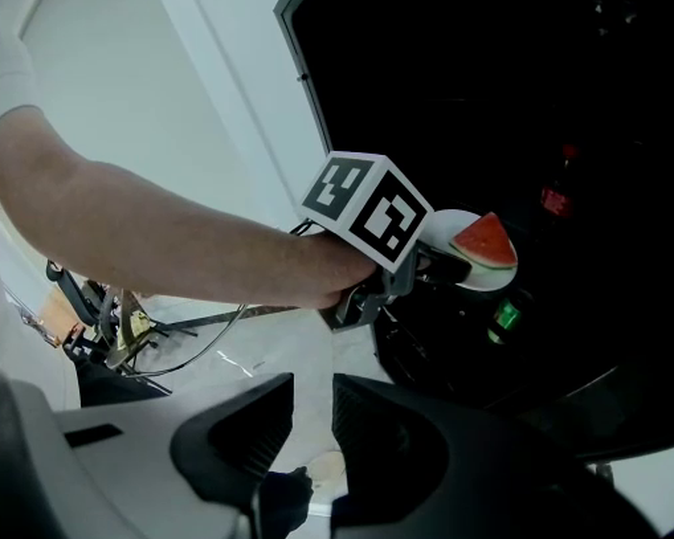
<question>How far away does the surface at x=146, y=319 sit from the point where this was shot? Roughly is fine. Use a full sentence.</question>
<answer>In camera coordinates, the surface at x=146, y=319 has a depth of 91 cm.</answer>
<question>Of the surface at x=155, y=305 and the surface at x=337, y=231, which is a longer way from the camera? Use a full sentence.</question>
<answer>Seen from the camera, of the surface at x=155, y=305 and the surface at x=337, y=231 the further one is the surface at x=155, y=305.</answer>
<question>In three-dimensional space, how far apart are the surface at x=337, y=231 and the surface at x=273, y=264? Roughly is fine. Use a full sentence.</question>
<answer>The 3D distance between the surface at x=337, y=231 and the surface at x=273, y=264 comes to 6 cm.</answer>
